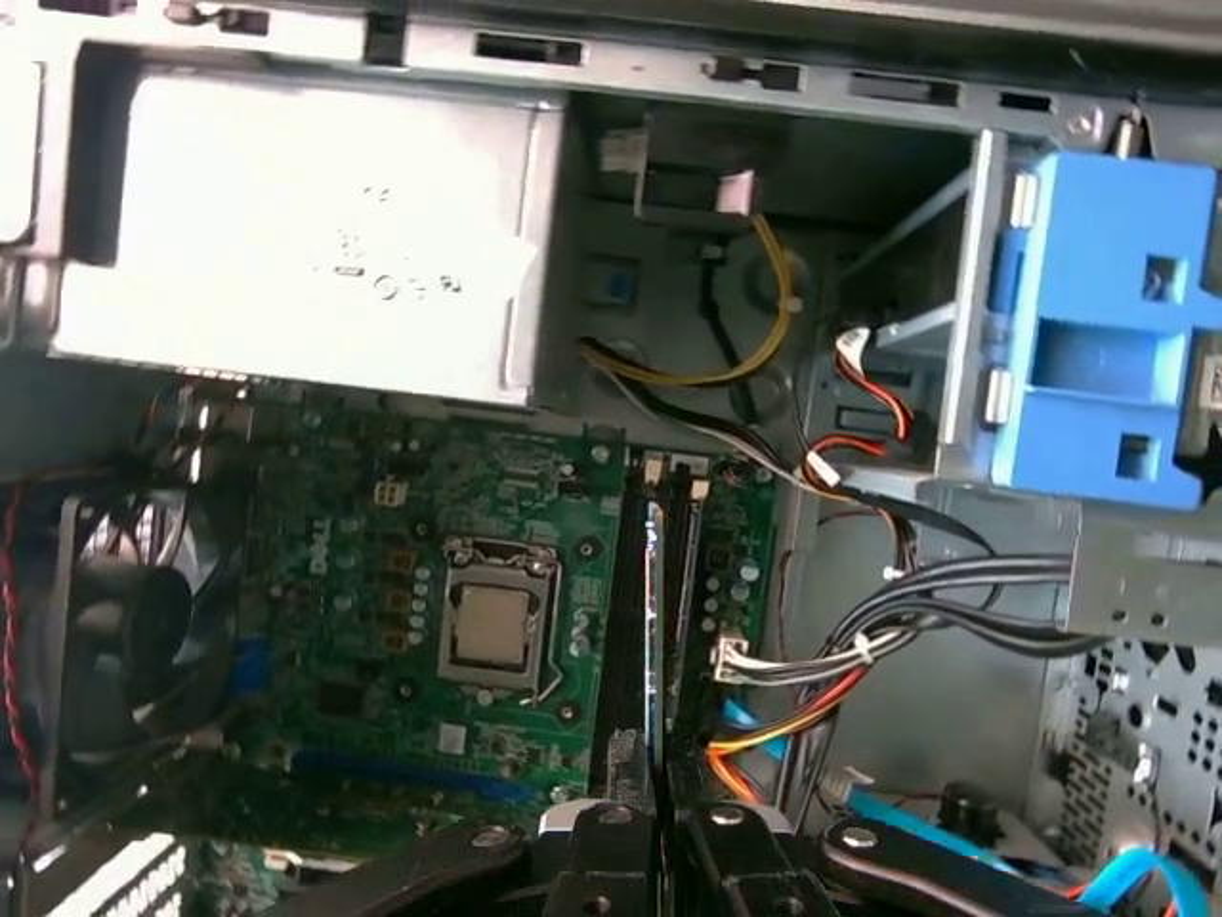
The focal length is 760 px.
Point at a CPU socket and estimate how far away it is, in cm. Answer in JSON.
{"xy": [503, 583], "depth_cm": 33.8}
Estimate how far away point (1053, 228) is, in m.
0.179
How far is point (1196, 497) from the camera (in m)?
0.178
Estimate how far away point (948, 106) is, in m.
0.182
